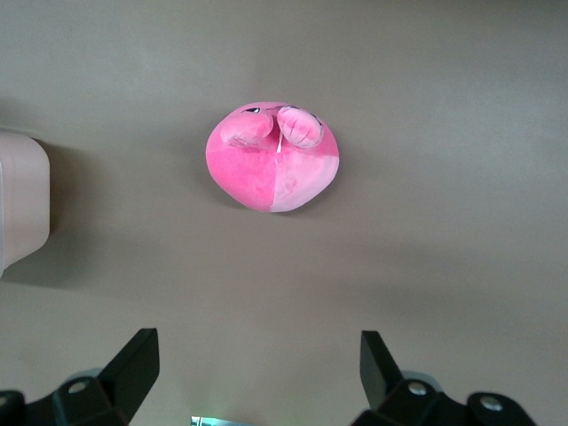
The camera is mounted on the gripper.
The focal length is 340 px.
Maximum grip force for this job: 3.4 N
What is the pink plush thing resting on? A plain grey surface
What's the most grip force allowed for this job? 3.4 N
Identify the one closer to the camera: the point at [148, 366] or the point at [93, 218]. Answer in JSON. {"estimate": "point at [148, 366]"}
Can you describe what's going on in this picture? A round, two-tone pink plush object sits on a plain grey surface. Part of a pale, rounded container shows at the left edge, and two black gripper fingers reach in from the bottom corners. A small bit of something shiny and teal peeks in at the bottom edge.
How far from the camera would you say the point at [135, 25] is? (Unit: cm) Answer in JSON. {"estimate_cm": 52.5}
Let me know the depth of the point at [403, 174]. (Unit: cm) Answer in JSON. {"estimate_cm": 56.7}
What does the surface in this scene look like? It is a smooth, plain grey surface with soft shadows on it.
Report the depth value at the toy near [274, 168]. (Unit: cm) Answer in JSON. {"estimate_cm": 41.9}
